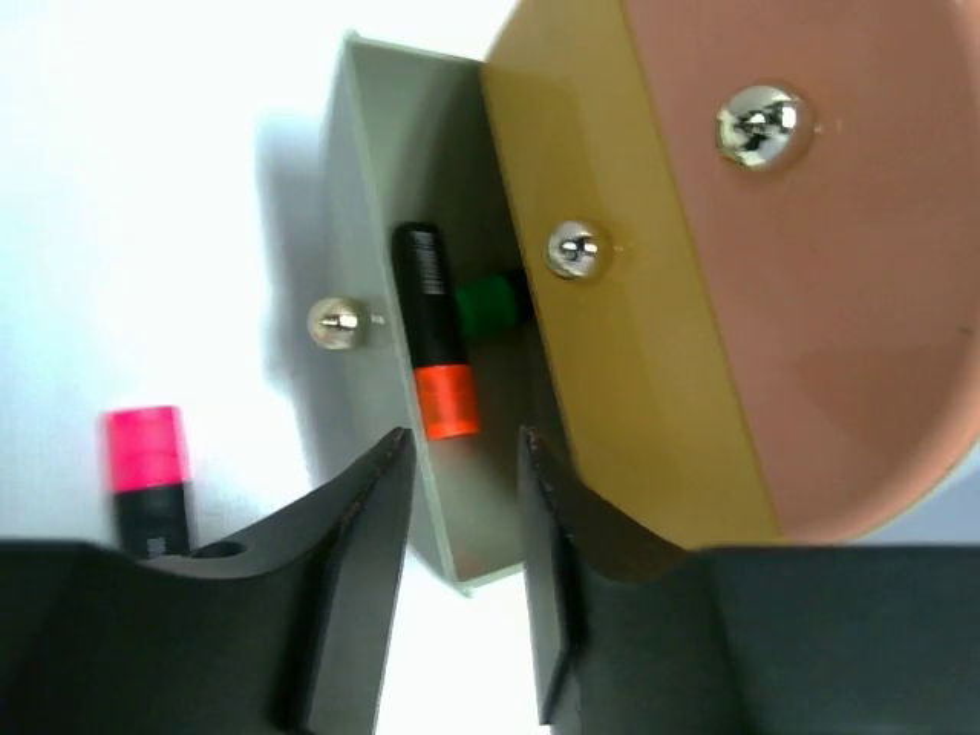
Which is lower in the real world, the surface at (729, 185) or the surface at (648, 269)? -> The surface at (648, 269)
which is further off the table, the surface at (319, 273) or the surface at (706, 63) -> The surface at (706, 63)
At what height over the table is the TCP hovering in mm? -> 154 mm
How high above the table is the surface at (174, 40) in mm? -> 0 mm
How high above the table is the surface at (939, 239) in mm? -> 235 mm
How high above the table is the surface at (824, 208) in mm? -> 217 mm
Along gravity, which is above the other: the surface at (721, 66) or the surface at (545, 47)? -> The surface at (721, 66)
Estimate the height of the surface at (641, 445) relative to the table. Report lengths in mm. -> 141 mm
